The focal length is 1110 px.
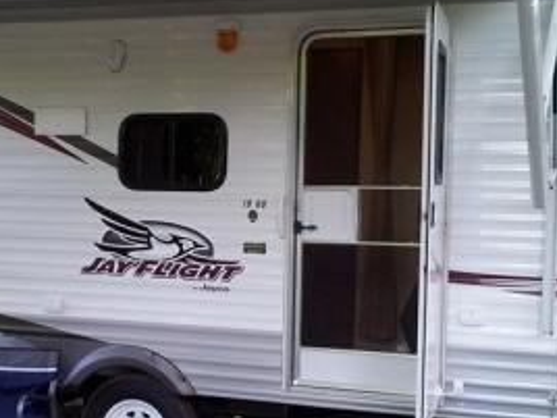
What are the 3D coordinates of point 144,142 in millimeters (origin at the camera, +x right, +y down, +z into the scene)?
(-686, -340, 5683)

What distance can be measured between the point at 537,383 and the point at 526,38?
157 centimetres

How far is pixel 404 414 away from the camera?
5253 mm

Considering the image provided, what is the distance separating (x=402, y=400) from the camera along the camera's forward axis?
5.27 m

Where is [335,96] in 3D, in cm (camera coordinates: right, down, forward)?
(31, -61, 617)

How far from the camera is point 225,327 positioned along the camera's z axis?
17.8 feet

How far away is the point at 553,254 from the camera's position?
5.03 meters

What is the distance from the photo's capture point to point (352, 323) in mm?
6034

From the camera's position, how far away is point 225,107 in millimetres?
5481

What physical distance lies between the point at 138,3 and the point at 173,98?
0.52m

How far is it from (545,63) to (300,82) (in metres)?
1.16

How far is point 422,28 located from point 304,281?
1471mm

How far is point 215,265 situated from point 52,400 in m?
1.04

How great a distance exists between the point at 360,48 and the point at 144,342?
2.00 metres

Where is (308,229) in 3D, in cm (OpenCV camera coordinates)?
(14, 10, 546)

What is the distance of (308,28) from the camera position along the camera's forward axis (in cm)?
537

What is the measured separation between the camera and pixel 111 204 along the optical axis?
18.6ft

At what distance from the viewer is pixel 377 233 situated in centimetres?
600
